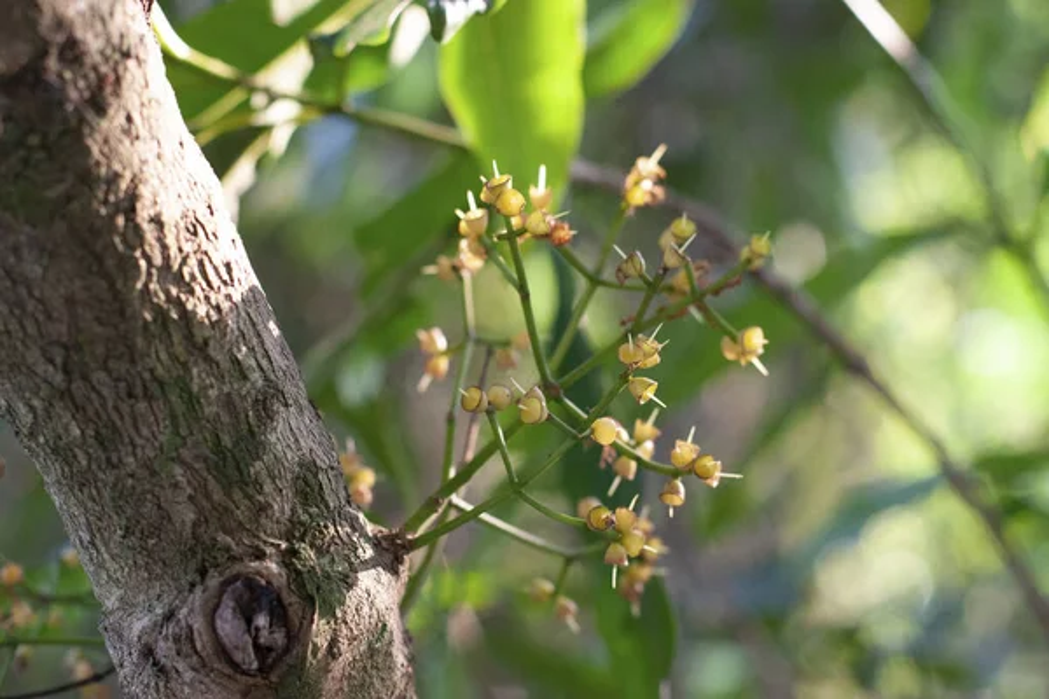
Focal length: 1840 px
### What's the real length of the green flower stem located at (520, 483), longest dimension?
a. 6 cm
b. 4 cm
b

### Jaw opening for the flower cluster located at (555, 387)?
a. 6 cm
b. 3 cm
a

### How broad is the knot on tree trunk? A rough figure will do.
1 cm.

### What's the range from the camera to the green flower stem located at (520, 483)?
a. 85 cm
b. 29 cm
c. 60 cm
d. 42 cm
b

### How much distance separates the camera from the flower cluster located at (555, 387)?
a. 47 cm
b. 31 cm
b

